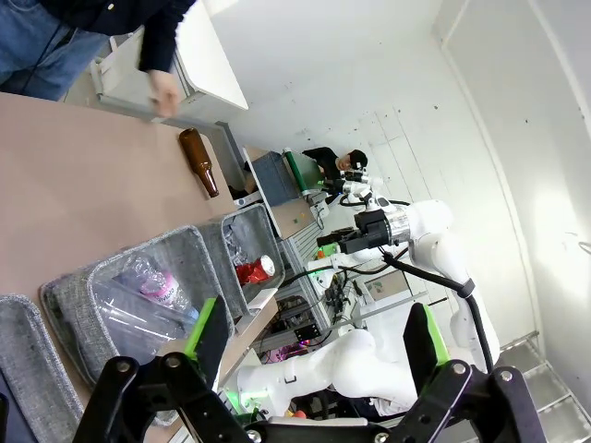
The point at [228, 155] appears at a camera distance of three hundred fifteen centimetres.
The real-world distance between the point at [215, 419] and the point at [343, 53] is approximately two hundred eighty-nine centimetres.
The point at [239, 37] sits two hundred centimetres from the camera.
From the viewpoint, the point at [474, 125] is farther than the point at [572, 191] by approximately eighty-nine centimetres.
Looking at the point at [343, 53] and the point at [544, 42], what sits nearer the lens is the point at [544, 42].
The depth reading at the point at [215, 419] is eight centimetres.
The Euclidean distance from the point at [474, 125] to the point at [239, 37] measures one hundred ninety-four centimetres.
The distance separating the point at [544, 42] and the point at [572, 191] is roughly eighty-nine centimetres.
